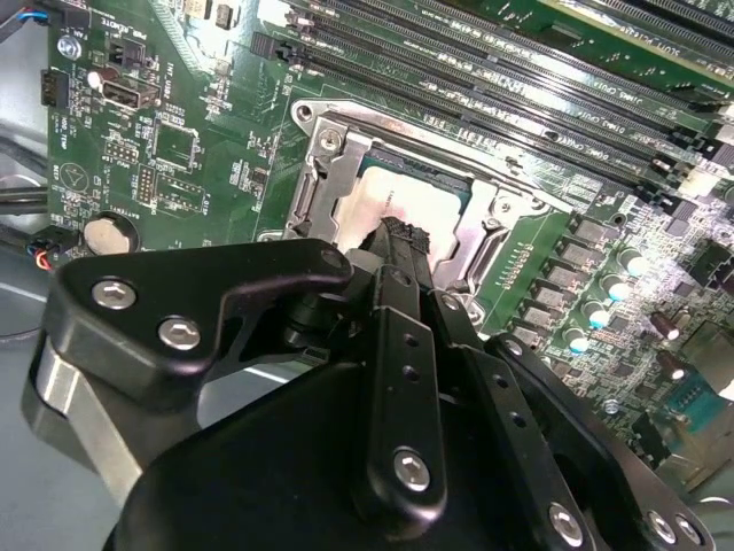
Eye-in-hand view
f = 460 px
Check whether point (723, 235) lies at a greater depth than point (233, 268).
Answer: Yes.
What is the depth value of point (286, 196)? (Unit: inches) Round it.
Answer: About 7 inches.
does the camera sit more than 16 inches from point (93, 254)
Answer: No.
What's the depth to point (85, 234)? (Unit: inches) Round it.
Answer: About 8 inches.
